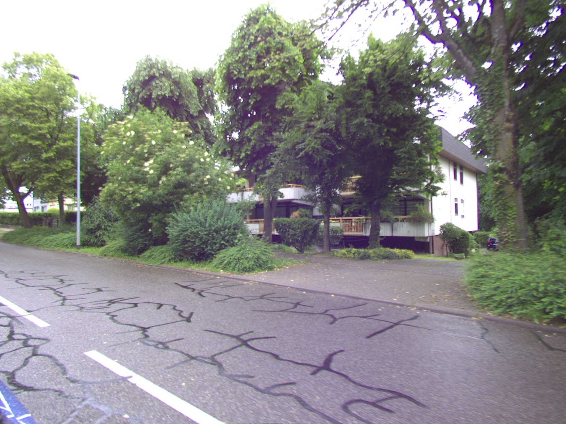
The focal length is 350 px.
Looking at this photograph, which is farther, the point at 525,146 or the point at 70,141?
the point at 70,141

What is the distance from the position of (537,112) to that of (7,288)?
12.7 metres

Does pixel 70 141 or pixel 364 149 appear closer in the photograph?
pixel 364 149

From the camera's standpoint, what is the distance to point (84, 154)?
839 inches

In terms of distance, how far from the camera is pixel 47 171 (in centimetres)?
2327

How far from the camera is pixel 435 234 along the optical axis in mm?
22912

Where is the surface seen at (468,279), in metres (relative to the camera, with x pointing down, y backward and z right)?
(1.49, -8.11, 4.21)

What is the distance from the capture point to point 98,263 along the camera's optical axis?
12699 millimetres

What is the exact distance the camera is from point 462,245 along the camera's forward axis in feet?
73.9

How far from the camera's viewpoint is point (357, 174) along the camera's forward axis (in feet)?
53.8

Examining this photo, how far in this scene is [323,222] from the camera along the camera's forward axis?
1477 cm

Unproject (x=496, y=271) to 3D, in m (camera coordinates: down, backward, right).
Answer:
(1.05, -6.49, 3.86)

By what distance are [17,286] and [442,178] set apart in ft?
49.0

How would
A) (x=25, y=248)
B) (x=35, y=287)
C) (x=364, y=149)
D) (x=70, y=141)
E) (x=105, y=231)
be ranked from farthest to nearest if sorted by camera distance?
(x=70, y=141) > (x=25, y=248) > (x=105, y=231) > (x=364, y=149) > (x=35, y=287)

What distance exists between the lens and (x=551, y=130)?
460 inches

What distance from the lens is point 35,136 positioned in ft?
60.7

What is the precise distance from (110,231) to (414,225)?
17.3 metres

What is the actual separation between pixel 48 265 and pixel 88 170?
45.5 ft

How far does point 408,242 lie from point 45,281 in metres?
22.3

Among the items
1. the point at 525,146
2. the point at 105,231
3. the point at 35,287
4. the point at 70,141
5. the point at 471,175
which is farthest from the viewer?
the point at 471,175

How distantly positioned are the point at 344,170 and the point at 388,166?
7.51ft

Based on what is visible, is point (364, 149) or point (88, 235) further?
point (88, 235)

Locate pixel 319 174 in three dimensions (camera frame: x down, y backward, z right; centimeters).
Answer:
(-147, -1403, 146)
